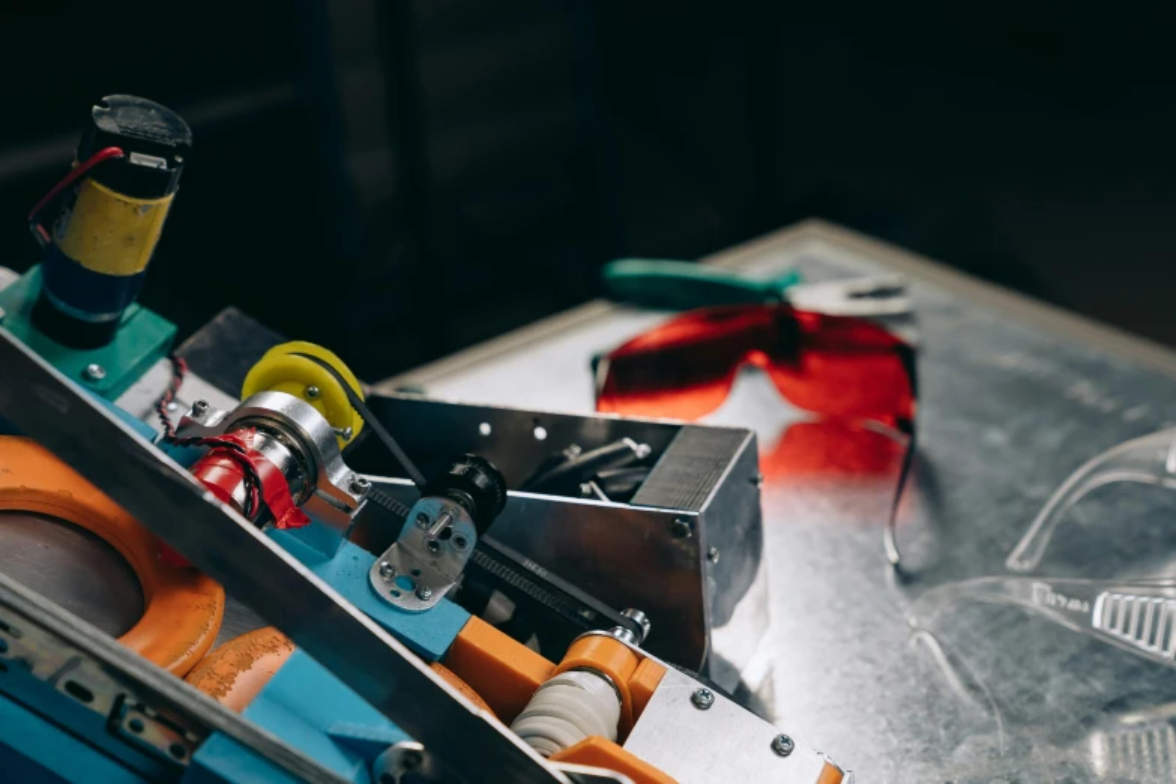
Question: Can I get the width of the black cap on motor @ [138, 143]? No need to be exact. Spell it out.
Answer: four centimetres

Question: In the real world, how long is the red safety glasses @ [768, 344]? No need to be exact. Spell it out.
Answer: fifteen centimetres

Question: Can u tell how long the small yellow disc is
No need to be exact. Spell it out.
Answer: four centimetres

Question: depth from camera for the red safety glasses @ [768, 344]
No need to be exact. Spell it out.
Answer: ninety-three centimetres

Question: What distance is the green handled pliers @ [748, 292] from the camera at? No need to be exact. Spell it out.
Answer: ninety-nine centimetres

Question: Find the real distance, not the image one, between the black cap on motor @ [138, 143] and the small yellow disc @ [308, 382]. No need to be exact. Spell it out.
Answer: ten centimetres

